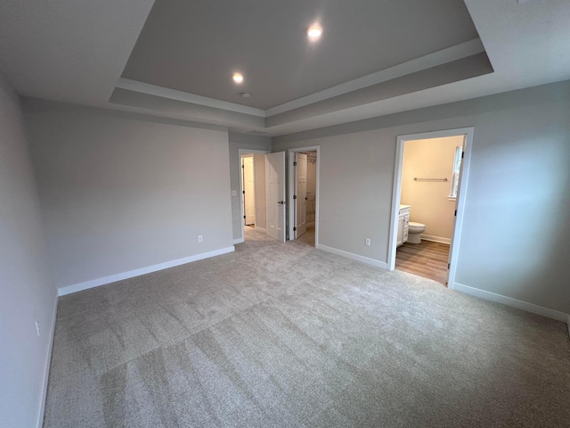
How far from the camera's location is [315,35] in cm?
196

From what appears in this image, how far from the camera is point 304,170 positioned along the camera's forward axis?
580cm

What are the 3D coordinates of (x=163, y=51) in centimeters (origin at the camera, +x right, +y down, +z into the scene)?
(-117, -157, 220)

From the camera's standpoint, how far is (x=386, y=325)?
239 centimetres

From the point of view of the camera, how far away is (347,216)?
4238 millimetres

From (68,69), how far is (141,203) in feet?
6.42

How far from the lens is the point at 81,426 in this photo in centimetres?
145

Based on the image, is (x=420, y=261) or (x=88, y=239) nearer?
(x=88, y=239)

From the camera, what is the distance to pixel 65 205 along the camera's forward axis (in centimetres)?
296

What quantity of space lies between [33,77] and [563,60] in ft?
15.0

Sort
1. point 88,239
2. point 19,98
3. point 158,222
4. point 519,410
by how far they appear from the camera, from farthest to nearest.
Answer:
point 158,222 → point 88,239 → point 19,98 → point 519,410

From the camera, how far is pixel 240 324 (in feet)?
7.92

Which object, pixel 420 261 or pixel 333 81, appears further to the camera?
pixel 420 261

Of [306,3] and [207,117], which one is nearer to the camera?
[306,3]

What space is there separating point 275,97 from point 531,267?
394cm

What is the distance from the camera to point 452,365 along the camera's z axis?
6.25 feet

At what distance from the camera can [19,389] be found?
4.10 ft

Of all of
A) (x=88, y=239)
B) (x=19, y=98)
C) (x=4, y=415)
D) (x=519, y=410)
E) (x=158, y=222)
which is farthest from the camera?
(x=158, y=222)

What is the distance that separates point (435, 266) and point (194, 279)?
13.1 ft

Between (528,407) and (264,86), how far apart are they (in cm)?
395

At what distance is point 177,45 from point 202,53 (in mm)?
229

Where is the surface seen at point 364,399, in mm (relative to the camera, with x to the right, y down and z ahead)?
(568, 1318, 1623)

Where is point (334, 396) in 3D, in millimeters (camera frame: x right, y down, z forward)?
(356, 1313, 1641)
